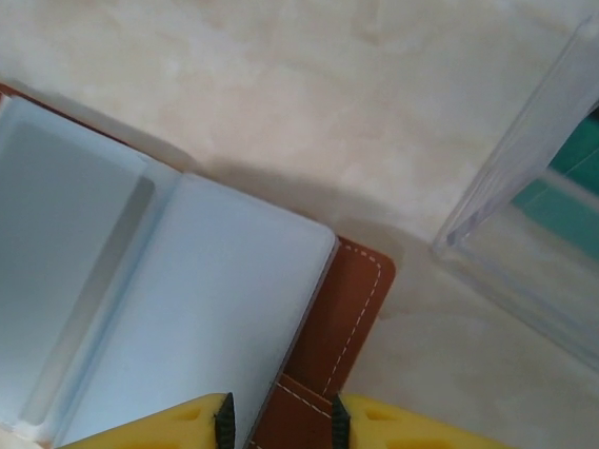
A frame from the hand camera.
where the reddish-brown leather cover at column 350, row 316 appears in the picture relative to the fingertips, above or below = above
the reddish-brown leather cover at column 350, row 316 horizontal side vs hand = right
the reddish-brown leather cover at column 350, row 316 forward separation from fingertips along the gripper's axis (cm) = 2.6
